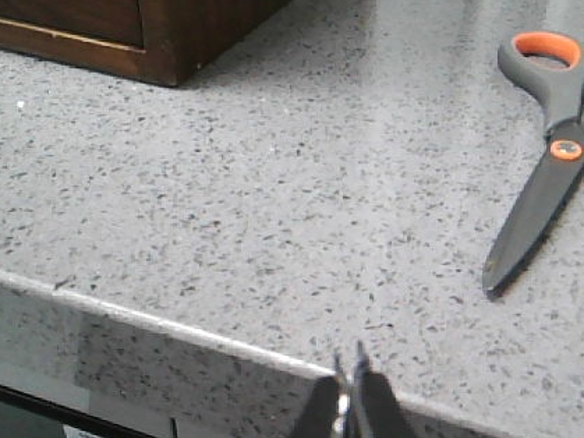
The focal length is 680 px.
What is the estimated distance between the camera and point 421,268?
0.20m

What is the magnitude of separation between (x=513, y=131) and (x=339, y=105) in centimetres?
7.3

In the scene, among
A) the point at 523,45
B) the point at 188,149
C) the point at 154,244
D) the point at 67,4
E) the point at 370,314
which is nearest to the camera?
the point at 370,314

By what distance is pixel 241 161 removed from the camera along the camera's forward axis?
253mm

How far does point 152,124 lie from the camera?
0.27 metres

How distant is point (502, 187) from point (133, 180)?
0.13 m

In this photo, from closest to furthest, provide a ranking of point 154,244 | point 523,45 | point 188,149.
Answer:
point 154,244
point 188,149
point 523,45

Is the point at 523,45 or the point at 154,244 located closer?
the point at 154,244

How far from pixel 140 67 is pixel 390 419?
233mm

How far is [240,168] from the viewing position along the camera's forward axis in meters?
0.25

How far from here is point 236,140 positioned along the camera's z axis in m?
0.26

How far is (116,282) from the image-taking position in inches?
7.89

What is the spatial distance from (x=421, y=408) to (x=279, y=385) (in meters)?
0.04

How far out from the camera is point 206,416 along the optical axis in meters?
0.20

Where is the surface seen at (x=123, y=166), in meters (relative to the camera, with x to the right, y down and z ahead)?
(-0.059, -0.018, 0.248)

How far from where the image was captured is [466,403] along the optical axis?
6.50 inches

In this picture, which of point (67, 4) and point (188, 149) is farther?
point (67, 4)

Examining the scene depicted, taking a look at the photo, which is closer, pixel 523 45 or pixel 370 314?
pixel 370 314

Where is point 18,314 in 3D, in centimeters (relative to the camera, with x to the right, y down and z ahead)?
(-7.9, 2.8, 20.8)

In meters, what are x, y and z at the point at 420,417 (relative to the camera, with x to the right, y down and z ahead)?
(0.032, 0.049, 0.165)

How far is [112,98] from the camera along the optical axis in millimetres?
287

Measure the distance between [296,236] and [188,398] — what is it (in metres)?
0.06

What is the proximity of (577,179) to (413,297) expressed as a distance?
9.4 centimetres
